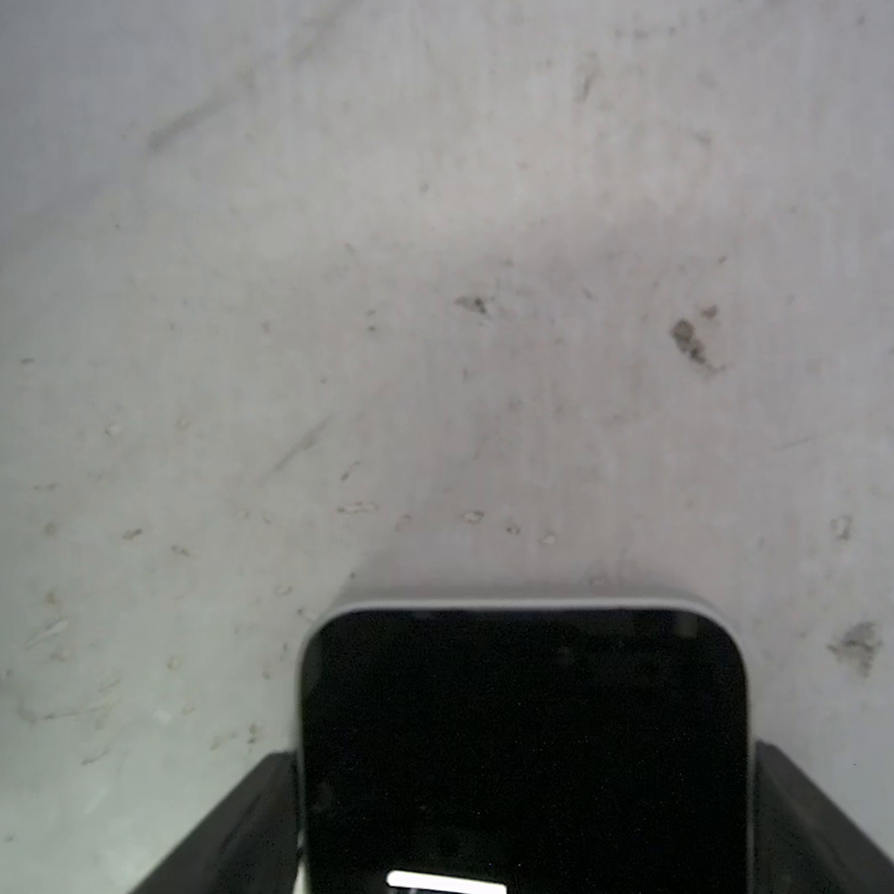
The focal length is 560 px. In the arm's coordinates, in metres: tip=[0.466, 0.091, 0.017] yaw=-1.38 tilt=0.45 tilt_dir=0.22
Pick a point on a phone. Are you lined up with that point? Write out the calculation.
Phone: pixel (524, 796)
Going straight down, the gripper lands at: (517, 781)
Gap right in the picture ≈ 0.001 m
Gap up in the picture ≈ 0.002 m
Picture right, in the arm's axes = (cos(yaw), sin(yaw)) = (cos(-1.38), sin(-1.38)) = (0.190, -0.982)
Picture up, in the arm's axes = (-sin(yaw), cos(yaw)) = (0.982, 0.190)
Move = gap right * picture right + gap up * picture up = 0.001 * (0.190, -0.982) + 0.002 * (0.982, 0.190) = (0.002, -0.001) m
Goal = tip + move = (0.466, 0.091) + (0.002, -0.001) = (0.468, 0.090) m
Length of the move = sqrt(0.002^2 + (-0.001)^2) = 0.002 m
Lined up (within 0.02 m)? 0.002 < 0.02, so yes
